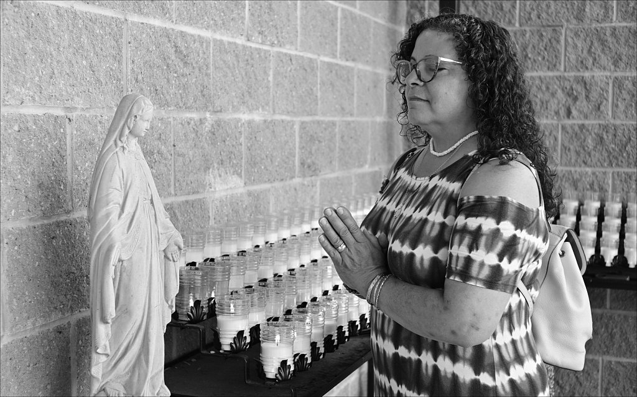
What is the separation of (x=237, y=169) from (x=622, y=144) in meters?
2.96

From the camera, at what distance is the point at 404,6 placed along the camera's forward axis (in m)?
5.41

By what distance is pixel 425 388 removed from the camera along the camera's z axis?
1830 mm

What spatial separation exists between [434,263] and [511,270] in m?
0.20

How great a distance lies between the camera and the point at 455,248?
163 cm

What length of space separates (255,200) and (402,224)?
1569mm

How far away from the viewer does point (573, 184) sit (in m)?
4.99

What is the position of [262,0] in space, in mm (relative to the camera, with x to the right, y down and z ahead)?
(-260, -912, 3312)

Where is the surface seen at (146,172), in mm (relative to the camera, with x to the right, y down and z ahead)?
(-433, -66, 1807)

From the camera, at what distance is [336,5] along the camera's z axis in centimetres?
422

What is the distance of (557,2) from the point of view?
4957 millimetres

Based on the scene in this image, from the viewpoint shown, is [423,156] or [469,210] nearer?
[469,210]

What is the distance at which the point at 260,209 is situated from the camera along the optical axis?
3.36 meters

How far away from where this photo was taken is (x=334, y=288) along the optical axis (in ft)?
8.86

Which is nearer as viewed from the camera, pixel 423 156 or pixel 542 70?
pixel 423 156

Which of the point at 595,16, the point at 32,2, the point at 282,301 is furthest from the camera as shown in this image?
the point at 595,16

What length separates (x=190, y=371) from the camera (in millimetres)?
2326

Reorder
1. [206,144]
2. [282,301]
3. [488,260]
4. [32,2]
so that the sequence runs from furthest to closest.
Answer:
[206,144] > [282,301] > [32,2] > [488,260]

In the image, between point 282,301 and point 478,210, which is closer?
point 478,210

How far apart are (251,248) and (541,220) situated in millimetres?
1306

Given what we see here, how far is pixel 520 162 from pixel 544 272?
0.38 m

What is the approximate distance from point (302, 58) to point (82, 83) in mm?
1842

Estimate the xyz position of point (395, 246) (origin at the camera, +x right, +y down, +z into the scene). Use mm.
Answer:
(196, 121, 1816)
